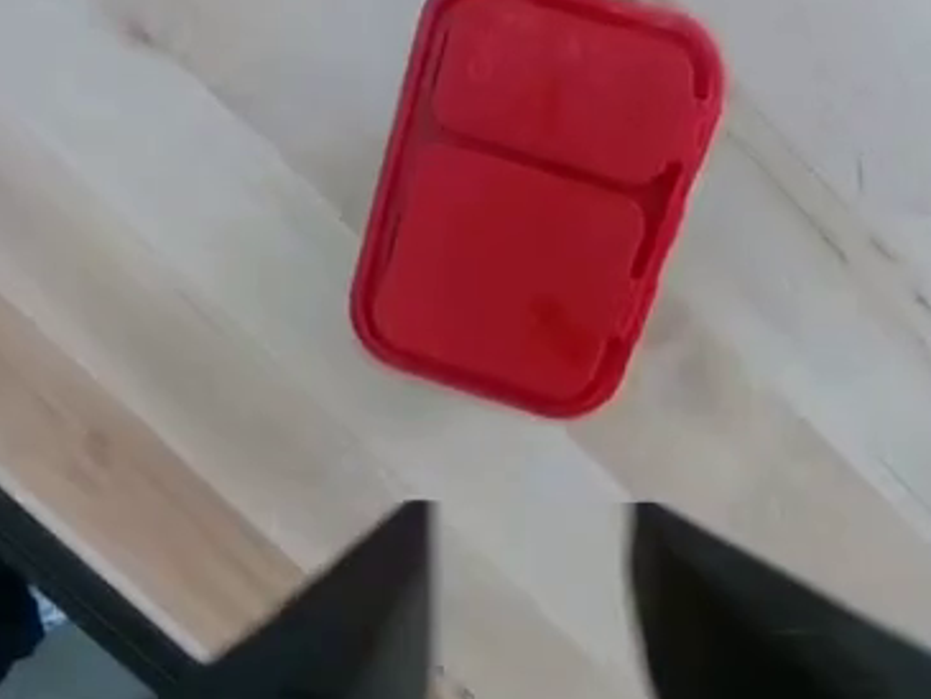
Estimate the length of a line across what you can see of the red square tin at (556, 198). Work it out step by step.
True size ≈ 4.8 cm
Edges: (386, 148), (677, 234)
Size in the image = √((677 − 386)² + (234 − 148)²) = 303 px
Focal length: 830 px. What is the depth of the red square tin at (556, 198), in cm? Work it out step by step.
Depth = focal length × true size / size in the image = 830 × 4.8 / 303 = 13.1 cm
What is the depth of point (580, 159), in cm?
12.7
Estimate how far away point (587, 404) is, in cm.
13.8
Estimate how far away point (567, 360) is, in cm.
13.6
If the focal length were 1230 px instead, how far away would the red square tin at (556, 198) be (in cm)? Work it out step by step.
Depth = focal length × true size / size in the image = 1230 × 4.8 / 303 = 19.5 cm
